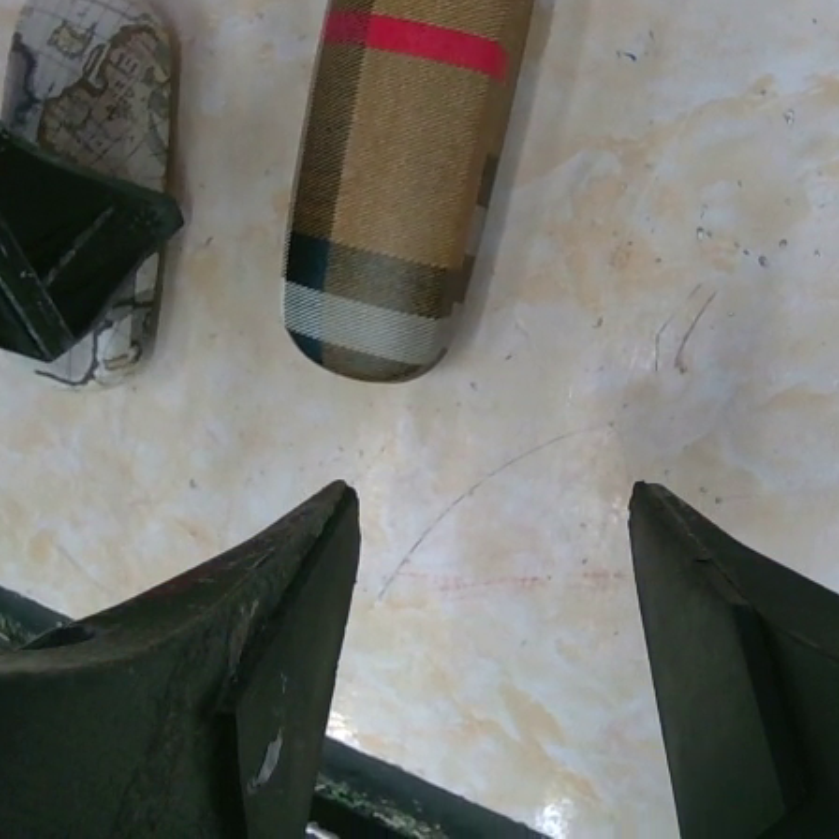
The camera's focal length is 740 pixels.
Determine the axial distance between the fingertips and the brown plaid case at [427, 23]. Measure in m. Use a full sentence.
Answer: For the fingertips to be even with the brown plaid case at [427, 23], the arm must advance 0.142m.
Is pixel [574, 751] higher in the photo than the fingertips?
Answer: No.
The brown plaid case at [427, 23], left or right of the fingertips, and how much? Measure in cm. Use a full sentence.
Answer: The lateral shift required before the jaws line up with the brown plaid case at [427, 23] is 2.2cm to the left.
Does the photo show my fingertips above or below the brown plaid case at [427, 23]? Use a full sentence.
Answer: The fingertips appear below the brown plaid case at [427, 23] in the photo.
